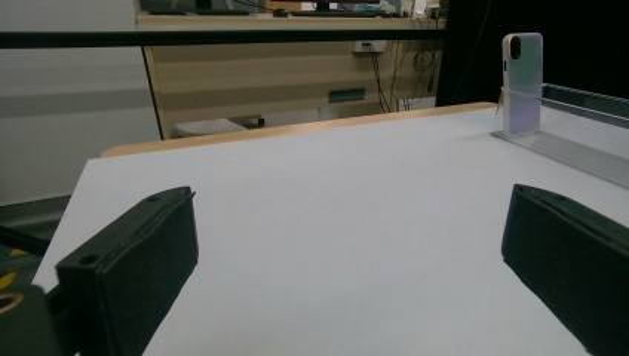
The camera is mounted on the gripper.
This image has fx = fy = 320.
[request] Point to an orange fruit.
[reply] I don't see an orange fruit.
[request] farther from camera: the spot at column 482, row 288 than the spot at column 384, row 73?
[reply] Nope.
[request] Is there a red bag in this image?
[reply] Nope.
